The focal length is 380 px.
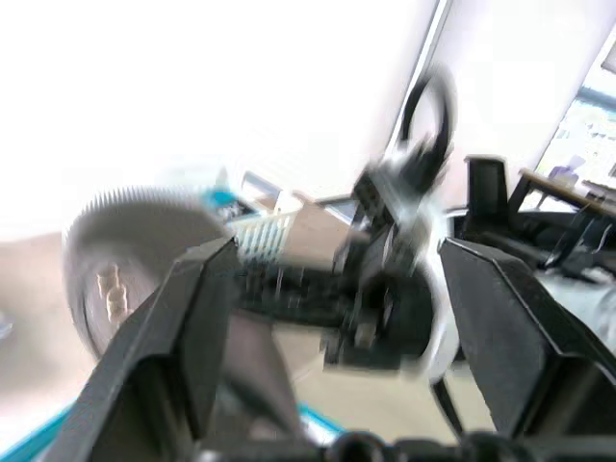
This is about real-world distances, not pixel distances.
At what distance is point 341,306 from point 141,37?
1.844ft

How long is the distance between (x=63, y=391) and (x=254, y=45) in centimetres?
65.1

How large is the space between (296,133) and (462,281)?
86.9 centimetres

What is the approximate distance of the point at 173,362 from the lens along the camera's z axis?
0.207 feet

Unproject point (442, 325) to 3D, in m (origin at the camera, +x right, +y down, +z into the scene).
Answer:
(0.051, 0.035, 0.143)

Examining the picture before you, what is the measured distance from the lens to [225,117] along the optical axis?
29.72 inches

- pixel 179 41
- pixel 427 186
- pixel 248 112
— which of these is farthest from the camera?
pixel 248 112

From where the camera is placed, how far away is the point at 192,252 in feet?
0.283

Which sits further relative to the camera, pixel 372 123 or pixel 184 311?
pixel 372 123

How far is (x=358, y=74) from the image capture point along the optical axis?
1003 millimetres

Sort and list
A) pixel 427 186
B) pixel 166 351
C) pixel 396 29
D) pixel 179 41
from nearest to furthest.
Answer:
1. pixel 166 351
2. pixel 427 186
3. pixel 179 41
4. pixel 396 29

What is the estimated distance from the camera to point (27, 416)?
325 millimetres

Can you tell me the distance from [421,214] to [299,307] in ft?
0.205

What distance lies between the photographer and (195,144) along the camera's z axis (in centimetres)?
72.5

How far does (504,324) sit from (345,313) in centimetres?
8.7

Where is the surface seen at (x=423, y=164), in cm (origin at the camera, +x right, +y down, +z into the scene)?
(4.8, -2.8, 15.5)

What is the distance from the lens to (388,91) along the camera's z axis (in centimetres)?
114.4

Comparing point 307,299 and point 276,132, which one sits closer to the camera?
point 307,299

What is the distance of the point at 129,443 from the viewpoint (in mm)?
58

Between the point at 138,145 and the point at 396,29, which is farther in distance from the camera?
the point at 396,29

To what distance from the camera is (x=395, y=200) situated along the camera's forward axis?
15.5 centimetres

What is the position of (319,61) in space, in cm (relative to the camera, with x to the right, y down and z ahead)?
(2.7, -40.1, 88.2)

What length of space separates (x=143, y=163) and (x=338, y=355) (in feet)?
1.975
